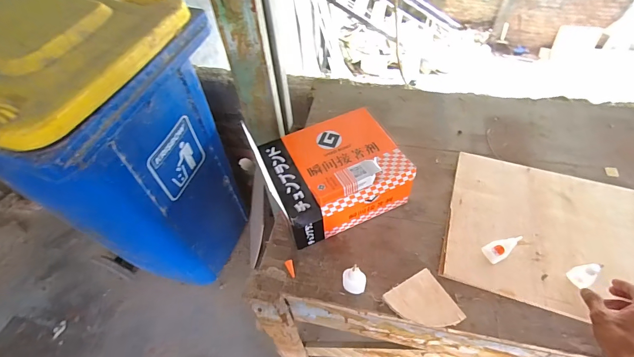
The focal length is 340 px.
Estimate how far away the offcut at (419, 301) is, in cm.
58.2
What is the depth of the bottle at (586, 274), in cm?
55.0
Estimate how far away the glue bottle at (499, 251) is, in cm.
62.9
